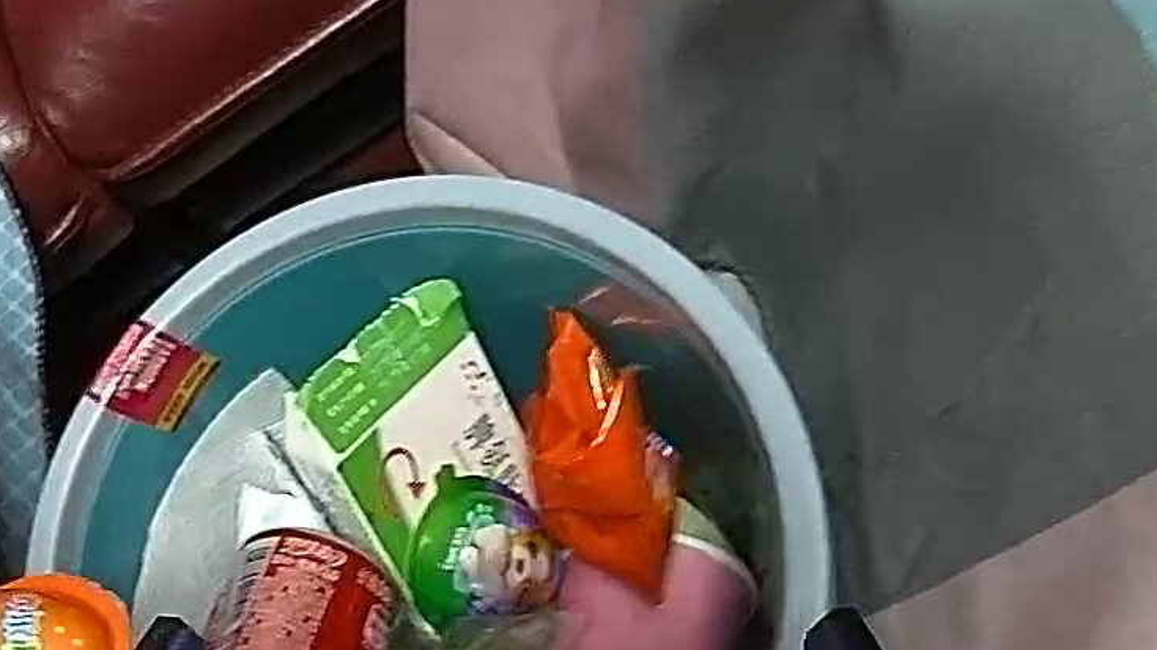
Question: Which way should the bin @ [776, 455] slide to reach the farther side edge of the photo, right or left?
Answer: Left

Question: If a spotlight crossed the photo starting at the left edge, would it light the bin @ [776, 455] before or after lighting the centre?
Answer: After

